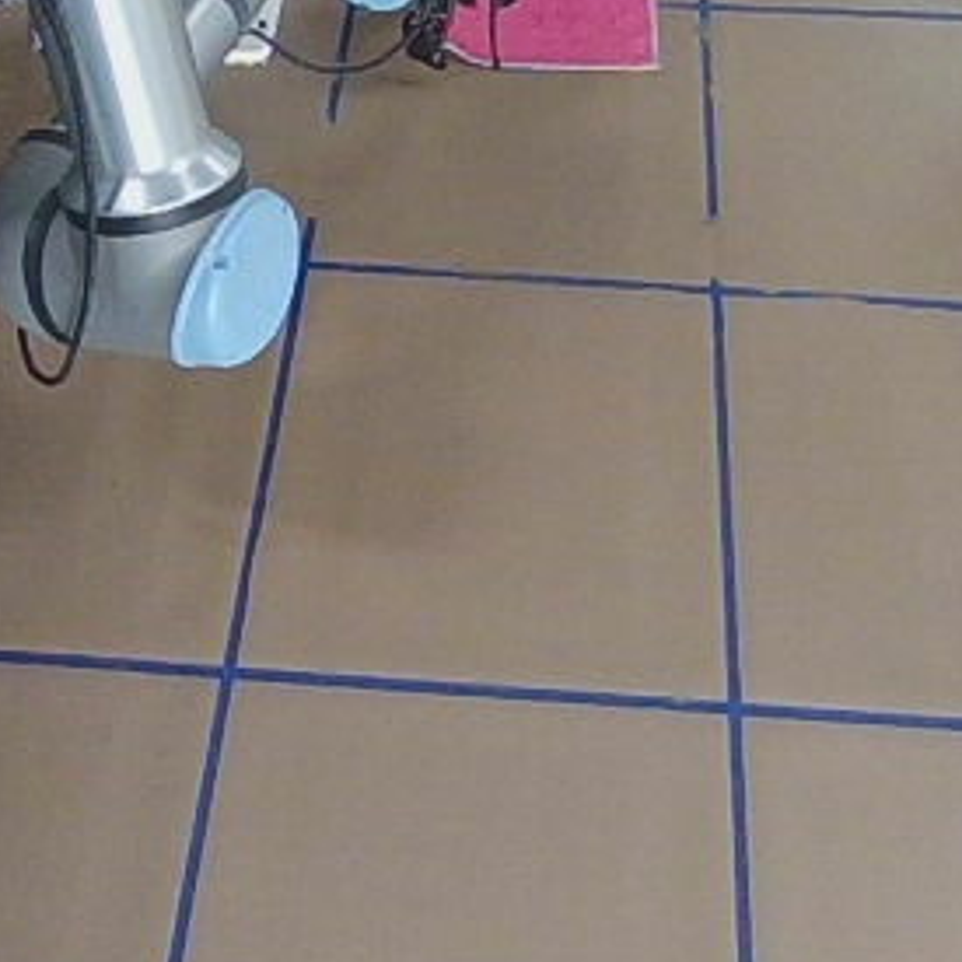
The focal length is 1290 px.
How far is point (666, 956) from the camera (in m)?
0.910
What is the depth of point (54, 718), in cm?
100.3
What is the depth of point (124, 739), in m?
0.997
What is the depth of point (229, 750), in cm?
99.1
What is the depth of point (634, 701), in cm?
101.1
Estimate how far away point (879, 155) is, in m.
1.346
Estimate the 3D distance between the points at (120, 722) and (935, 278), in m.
0.841
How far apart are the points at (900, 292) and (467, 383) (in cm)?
42.8
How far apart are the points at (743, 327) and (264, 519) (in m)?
0.477
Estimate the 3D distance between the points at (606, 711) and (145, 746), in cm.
35.7
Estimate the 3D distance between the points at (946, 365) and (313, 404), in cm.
58.2
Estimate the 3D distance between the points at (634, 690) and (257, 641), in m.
0.304
